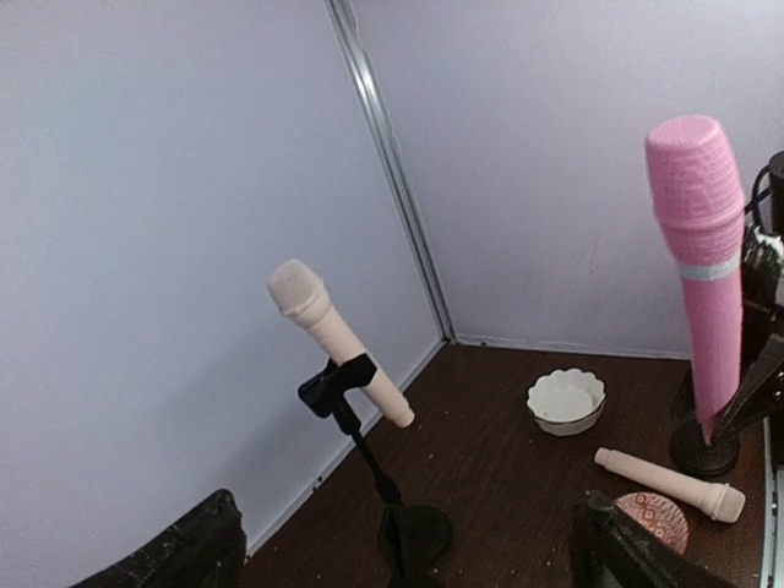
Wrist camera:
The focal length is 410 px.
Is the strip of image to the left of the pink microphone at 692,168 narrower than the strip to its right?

no

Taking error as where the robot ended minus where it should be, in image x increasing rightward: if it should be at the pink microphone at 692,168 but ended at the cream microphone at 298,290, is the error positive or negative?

negative

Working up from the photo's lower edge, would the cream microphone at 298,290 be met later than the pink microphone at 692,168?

no

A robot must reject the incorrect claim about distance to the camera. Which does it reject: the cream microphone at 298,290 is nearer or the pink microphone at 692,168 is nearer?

the cream microphone is nearer

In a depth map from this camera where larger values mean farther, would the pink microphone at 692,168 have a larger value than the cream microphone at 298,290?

no

